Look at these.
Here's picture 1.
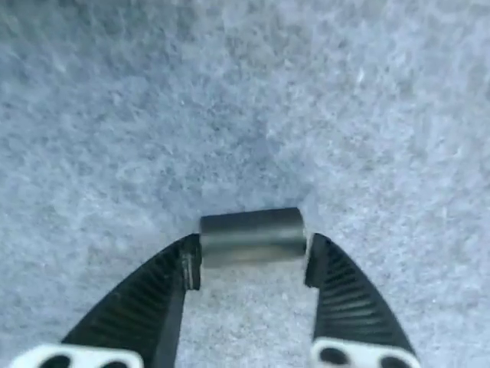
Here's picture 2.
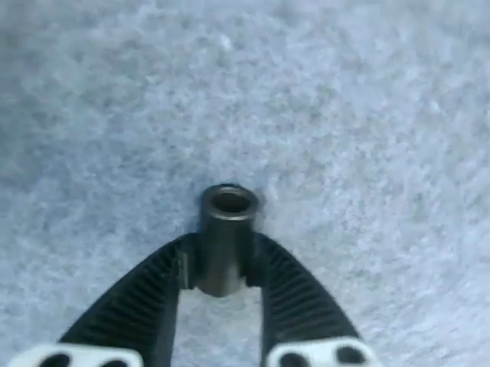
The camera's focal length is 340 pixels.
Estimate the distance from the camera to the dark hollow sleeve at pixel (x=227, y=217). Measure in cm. around 10.3 centimetres
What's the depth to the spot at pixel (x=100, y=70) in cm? around 9.1 centimetres
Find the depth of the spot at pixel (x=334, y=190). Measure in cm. around 11.4 centimetres
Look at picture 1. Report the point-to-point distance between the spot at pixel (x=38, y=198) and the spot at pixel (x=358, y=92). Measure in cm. around 12.2 centimetres
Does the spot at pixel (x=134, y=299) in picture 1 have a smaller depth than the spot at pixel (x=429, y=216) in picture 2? yes
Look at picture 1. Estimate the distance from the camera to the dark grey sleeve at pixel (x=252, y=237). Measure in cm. around 11.4 centimetres
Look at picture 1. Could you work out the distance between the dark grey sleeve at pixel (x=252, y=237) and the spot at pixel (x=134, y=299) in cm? around 4.0 centimetres
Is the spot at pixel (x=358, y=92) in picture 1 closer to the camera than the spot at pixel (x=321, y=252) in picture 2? yes
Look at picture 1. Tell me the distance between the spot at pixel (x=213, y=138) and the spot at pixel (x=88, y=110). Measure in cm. around 4.3 centimetres
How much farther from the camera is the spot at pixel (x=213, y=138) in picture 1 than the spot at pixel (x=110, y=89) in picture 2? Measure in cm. 2.5 centimetres
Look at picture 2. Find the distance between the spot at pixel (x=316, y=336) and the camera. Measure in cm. around 8.2 centimetres
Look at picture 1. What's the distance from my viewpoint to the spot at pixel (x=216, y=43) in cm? around 10.5 centimetres
